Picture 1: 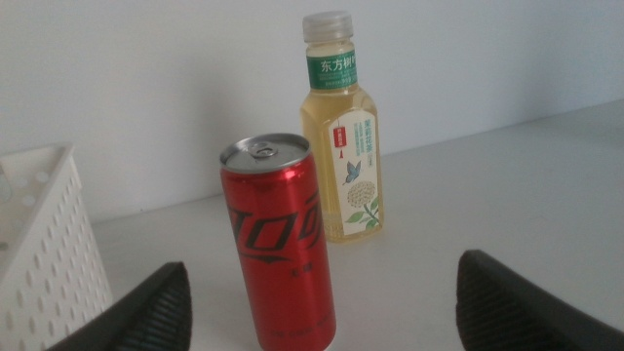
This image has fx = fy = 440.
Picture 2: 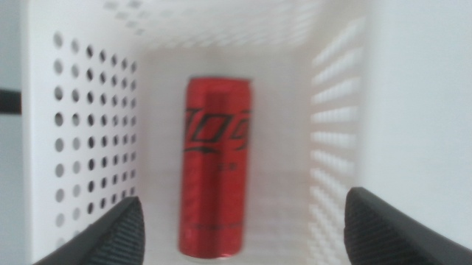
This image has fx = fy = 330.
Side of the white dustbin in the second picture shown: right.
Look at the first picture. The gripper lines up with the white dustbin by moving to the left.
